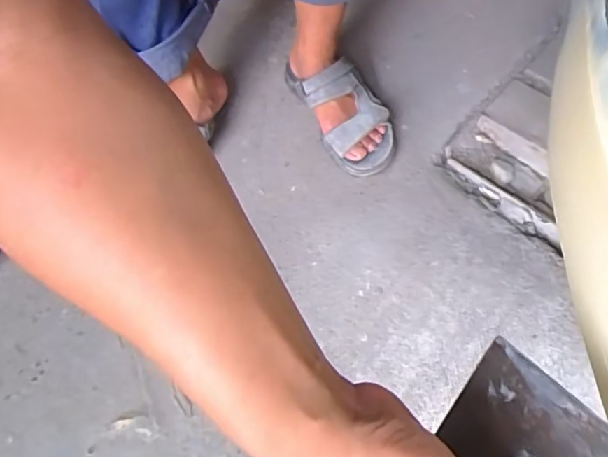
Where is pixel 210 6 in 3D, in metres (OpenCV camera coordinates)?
(-0.122, -0.295, 0.636)

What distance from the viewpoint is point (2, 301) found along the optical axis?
700 millimetres

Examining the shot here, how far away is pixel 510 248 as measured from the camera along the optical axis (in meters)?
0.662

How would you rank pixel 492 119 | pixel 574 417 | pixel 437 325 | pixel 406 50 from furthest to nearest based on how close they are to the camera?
1. pixel 406 50
2. pixel 492 119
3. pixel 437 325
4. pixel 574 417

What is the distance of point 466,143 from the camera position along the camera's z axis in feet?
2.439

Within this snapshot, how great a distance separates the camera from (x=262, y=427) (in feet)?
0.702

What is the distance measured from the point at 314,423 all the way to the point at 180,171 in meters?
0.118

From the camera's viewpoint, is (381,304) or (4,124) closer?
(4,124)

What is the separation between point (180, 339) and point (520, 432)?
0.162 meters

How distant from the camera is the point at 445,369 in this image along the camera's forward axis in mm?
602

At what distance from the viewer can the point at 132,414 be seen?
2.021 ft

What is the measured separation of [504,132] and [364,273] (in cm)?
30.6

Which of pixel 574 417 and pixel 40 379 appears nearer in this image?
pixel 574 417

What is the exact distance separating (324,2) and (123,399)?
1.756ft

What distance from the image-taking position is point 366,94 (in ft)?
2.363

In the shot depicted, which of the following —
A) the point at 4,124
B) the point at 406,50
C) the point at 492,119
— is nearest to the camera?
the point at 4,124

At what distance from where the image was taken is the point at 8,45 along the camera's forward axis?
7.81 inches

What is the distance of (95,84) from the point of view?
212 mm

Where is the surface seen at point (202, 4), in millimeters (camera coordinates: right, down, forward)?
(-129, -290, 619)

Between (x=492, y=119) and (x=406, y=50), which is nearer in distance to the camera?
(x=492, y=119)

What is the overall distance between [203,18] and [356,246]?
35.9cm

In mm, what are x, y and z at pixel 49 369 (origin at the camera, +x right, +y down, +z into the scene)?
(-301, 161, 657)

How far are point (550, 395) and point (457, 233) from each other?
17.64 inches
